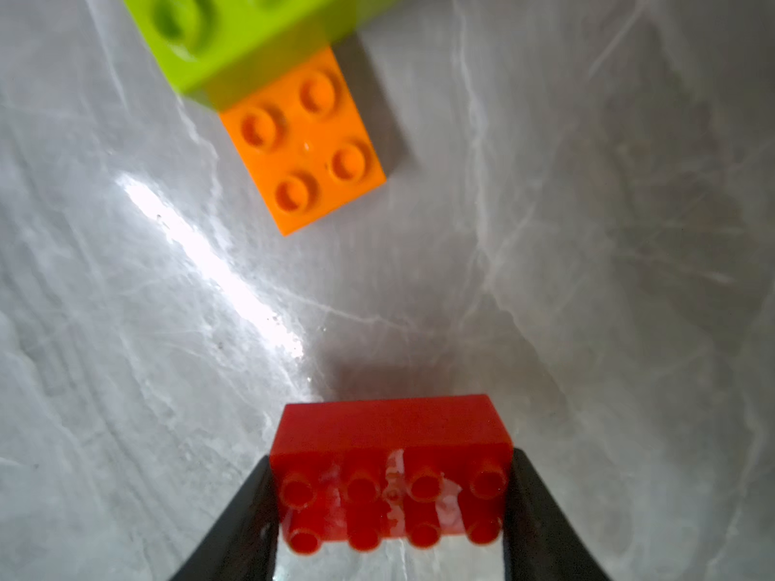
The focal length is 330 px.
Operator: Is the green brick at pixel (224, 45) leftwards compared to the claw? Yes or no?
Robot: yes
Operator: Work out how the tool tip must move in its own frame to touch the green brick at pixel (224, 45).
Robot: left by 2.8 centimetres; up by 9.9 centimetres; forward by 1.2 centimetres
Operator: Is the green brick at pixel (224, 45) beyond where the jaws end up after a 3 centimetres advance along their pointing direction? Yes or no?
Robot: no
